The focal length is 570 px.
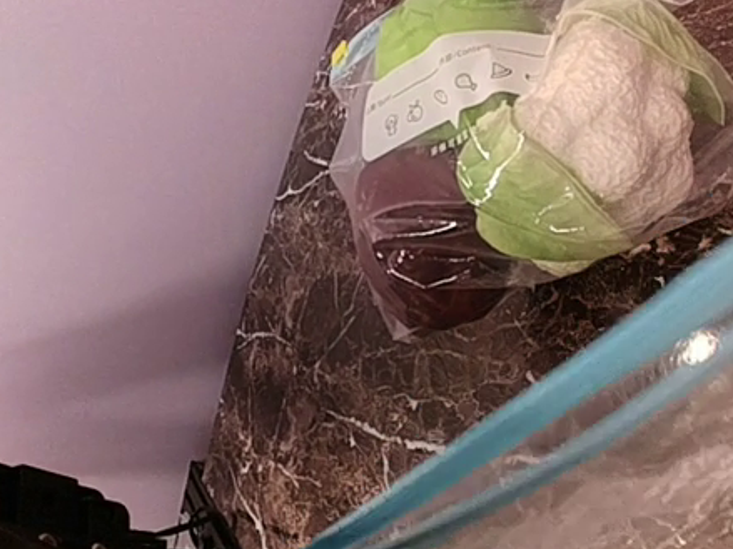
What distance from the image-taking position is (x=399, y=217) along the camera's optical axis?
0.23m

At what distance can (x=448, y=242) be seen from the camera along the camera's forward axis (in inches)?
8.68

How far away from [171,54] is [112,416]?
44.2 centimetres

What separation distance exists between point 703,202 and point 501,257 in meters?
0.09

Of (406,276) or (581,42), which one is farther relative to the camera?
(406,276)

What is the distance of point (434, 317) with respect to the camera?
24.6 centimetres

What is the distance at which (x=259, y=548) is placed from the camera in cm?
47.6

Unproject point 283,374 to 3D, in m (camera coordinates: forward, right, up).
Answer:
(0.516, -0.077, -0.091)

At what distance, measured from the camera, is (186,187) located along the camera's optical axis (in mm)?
661

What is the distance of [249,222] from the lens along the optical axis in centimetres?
70.1

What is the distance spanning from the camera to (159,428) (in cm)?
66.8

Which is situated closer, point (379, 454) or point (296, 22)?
point (379, 454)

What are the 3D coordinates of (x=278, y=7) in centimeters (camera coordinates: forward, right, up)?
(69.3, -11.9, 35.0)

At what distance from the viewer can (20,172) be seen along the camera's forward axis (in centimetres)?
56.5

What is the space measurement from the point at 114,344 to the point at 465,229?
54.7cm

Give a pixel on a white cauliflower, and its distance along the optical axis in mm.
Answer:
[606,107], 165 mm

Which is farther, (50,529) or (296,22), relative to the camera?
(296,22)

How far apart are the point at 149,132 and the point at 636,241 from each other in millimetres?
593
